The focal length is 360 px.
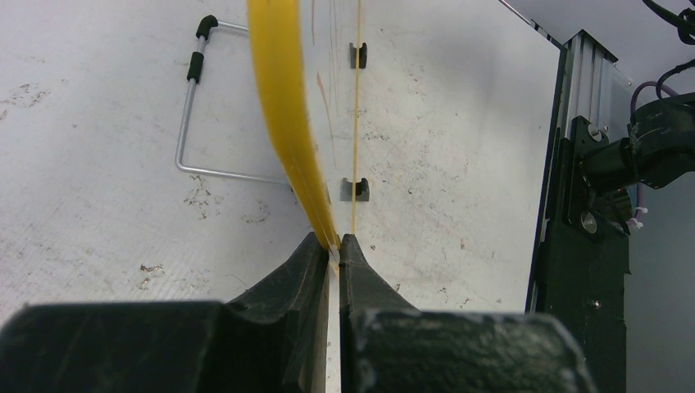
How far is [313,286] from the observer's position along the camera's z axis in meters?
0.09

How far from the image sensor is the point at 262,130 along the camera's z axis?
12.90 inches

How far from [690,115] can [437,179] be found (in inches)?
11.22

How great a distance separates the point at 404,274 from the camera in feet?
1.11

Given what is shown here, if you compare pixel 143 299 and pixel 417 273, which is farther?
pixel 417 273

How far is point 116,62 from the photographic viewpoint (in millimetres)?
295

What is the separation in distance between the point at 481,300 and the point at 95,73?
1.349 ft

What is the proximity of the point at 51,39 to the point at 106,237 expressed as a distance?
17.0cm

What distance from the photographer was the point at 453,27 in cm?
49.1

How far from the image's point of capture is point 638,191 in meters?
0.54

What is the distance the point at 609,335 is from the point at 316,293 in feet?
1.56

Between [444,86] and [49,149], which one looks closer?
[49,149]

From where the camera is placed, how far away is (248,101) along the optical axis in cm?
33.1

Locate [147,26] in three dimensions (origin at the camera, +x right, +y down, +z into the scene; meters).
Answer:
(-0.179, -0.157, 0.315)

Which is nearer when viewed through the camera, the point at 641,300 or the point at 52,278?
the point at 52,278

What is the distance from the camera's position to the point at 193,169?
0.955 feet

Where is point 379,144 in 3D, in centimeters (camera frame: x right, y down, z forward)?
(3.6, -6.0, 37.6)

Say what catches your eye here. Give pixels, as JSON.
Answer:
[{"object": "bent wire stand", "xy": [186, 115]}]
